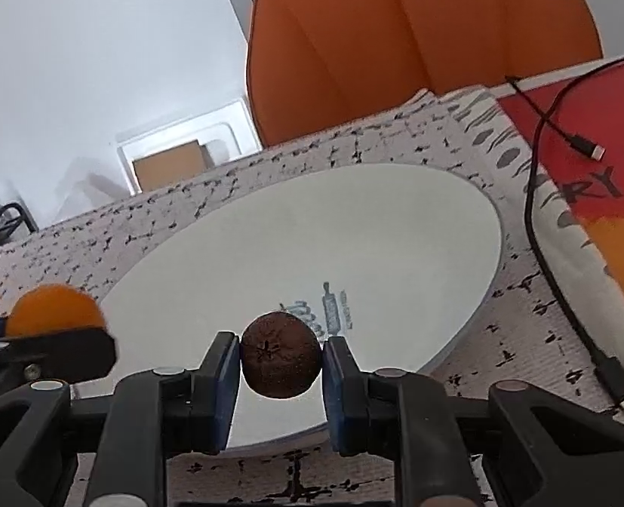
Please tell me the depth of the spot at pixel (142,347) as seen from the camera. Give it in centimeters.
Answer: roughly 27.6 cm
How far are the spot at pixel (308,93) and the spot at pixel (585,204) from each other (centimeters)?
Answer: roughly 46.1 cm
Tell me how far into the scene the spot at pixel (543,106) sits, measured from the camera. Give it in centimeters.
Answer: roughly 40.7 cm
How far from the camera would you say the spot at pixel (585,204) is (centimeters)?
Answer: roughly 28.5 cm
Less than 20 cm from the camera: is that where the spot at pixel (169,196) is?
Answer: no
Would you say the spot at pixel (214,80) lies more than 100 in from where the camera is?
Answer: no
